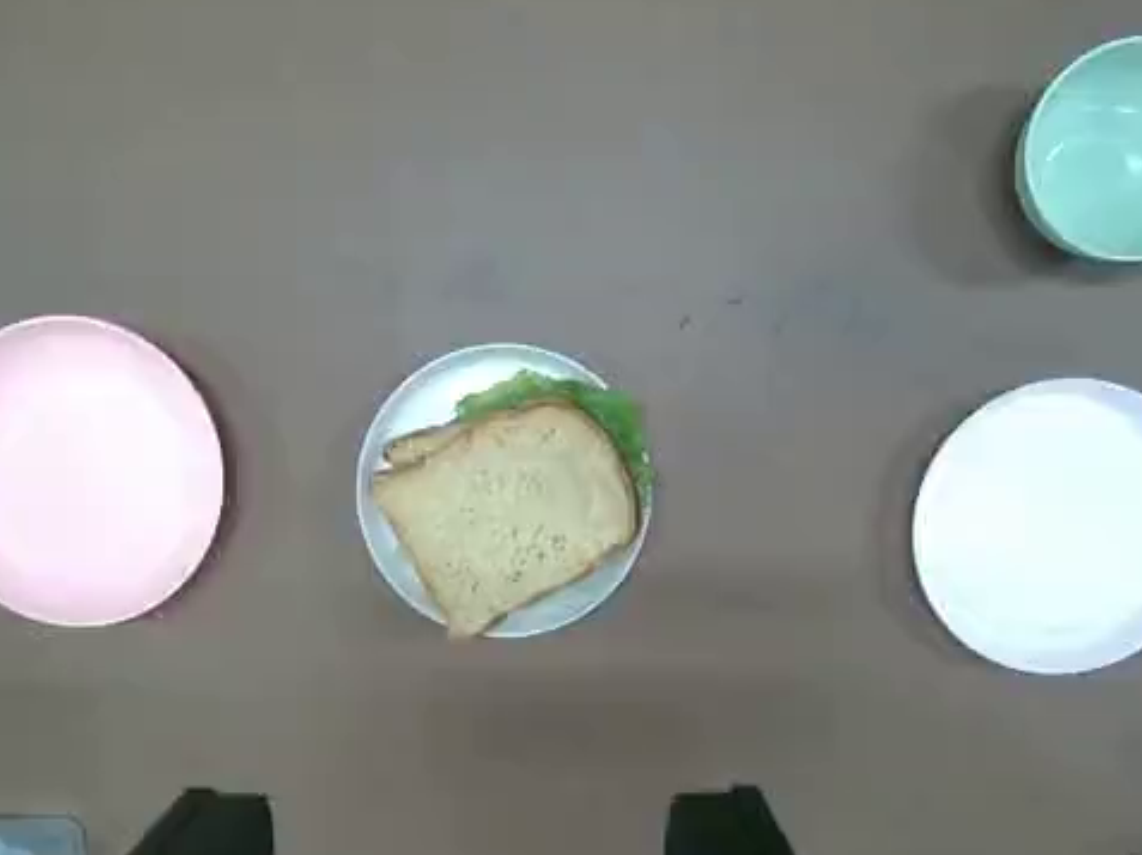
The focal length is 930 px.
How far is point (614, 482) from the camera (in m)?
0.521
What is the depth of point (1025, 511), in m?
0.579
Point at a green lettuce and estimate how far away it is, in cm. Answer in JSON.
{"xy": [618, 415], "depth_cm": 56.2}
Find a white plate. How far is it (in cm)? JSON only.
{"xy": [1066, 506], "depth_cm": 57.8}
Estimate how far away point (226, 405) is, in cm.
60.5
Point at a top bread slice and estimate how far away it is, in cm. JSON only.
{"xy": [523, 504], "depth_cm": 53.2}
